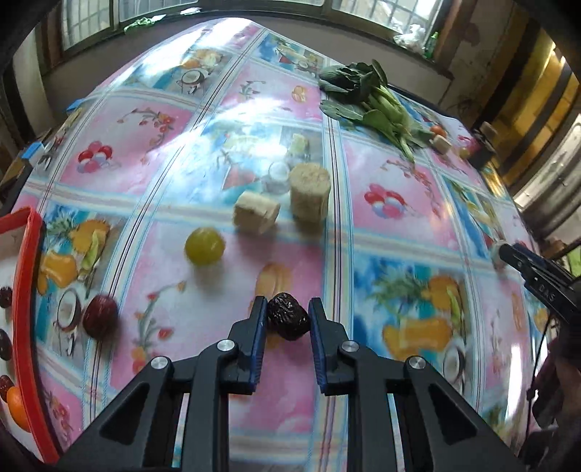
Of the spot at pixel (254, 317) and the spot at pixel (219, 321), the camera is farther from the spot at pixel (219, 321).
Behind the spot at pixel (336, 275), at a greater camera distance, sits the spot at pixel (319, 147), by 63 mm.
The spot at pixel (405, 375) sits 61 mm from the camera.
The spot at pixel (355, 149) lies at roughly 220 mm from the camera.
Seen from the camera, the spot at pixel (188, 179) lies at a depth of 165 mm.
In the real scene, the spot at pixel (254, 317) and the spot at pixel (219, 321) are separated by 33 mm, point to point.
